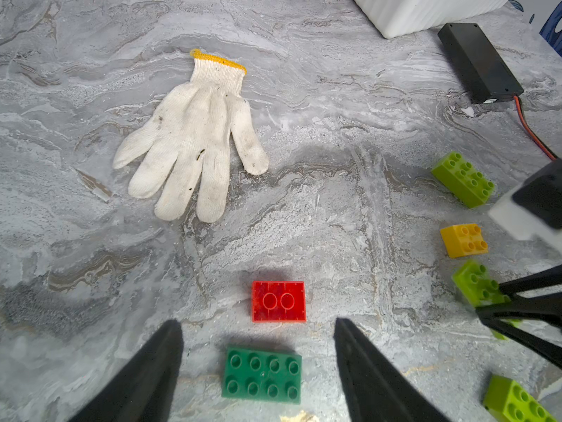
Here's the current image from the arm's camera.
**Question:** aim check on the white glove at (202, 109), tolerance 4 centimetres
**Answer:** no

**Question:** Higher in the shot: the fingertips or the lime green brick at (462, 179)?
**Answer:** the lime green brick at (462, 179)

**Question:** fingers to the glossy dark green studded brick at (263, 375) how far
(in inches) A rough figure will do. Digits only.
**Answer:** 5

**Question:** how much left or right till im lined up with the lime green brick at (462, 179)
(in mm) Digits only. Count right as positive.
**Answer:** 247

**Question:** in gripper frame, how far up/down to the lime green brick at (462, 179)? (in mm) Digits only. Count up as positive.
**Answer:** -20

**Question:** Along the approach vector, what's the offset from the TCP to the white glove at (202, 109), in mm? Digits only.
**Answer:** 238

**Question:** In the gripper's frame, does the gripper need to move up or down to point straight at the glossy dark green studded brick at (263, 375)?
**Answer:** down

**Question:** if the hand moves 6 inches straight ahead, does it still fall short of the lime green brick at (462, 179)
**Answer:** yes

